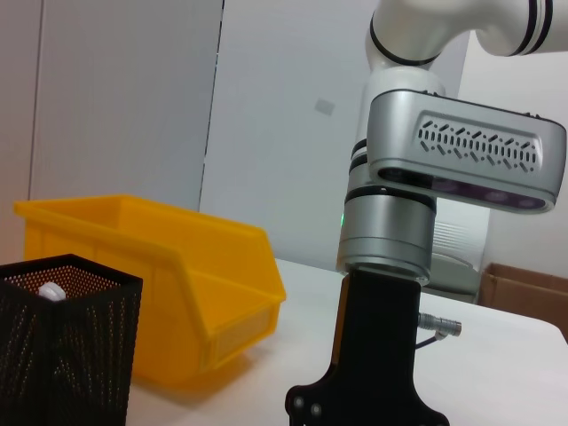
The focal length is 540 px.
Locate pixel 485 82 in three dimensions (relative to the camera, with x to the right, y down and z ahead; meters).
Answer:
(0.929, -0.600, 2.450)

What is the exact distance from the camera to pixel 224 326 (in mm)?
437

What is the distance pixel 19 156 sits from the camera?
56.3cm

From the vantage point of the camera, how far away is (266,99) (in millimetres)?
928

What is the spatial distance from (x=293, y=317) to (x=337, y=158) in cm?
35.2

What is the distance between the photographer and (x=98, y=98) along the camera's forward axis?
0.66 meters

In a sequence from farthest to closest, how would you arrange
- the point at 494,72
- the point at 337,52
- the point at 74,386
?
the point at 494,72
the point at 337,52
the point at 74,386

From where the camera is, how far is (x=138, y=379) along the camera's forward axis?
1.486ft

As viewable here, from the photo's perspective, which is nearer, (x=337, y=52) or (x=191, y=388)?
(x=191, y=388)

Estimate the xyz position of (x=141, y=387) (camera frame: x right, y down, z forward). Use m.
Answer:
(-0.110, 0.139, 0.441)

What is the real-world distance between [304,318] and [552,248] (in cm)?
244.8

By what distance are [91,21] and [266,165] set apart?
0.40 metres

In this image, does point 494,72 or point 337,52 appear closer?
point 337,52

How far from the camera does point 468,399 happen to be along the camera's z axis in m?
0.51

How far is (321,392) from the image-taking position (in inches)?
12.18

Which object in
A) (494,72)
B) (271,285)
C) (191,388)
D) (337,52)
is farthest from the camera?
(494,72)

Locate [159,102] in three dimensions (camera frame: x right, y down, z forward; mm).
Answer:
(-174, -166, 793)

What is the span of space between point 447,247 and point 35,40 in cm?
265.7

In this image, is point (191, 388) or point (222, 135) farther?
point (222, 135)

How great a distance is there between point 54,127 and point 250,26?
17.04 inches

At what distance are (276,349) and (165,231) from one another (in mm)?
171

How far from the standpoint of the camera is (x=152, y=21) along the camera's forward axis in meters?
0.74

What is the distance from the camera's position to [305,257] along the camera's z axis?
95.5cm
